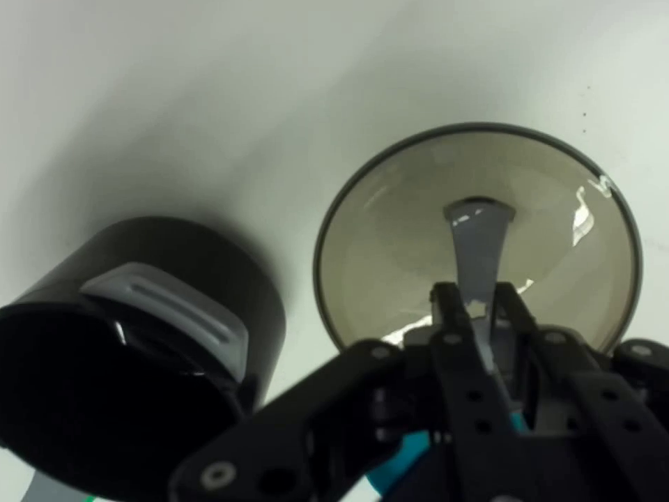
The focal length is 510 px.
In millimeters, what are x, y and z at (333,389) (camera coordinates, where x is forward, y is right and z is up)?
(106, 0, -29)

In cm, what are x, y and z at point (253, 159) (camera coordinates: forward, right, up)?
(24.0, -3.7, 4.2)

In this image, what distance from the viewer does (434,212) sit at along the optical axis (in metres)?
0.163

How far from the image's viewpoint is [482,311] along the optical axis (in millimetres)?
162

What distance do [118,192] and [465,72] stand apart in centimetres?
17.1

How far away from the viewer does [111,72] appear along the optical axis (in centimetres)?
22.8

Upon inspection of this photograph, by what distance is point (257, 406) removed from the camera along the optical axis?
0.209 meters

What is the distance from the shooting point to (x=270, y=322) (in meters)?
0.229

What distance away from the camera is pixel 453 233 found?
158 mm

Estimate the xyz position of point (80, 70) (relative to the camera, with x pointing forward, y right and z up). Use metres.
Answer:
(0.229, -0.108, 0.077)

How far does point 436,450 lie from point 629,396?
3.9cm

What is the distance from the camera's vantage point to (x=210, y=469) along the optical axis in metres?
0.087

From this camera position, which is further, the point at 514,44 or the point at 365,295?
the point at 514,44

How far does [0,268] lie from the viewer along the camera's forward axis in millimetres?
289

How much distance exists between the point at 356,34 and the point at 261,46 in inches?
1.55

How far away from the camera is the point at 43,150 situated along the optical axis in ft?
0.823

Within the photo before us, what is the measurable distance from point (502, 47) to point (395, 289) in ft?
0.359

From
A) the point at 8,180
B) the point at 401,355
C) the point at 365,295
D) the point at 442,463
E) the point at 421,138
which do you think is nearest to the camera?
the point at 442,463

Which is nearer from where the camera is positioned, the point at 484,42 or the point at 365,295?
the point at 365,295

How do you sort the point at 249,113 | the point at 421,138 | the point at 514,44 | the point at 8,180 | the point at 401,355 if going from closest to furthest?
1. the point at 401,355
2. the point at 421,138
3. the point at 514,44
4. the point at 249,113
5. the point at 8,180

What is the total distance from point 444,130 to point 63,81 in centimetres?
17.3

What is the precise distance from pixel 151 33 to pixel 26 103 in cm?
6.9

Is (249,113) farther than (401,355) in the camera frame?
Yes
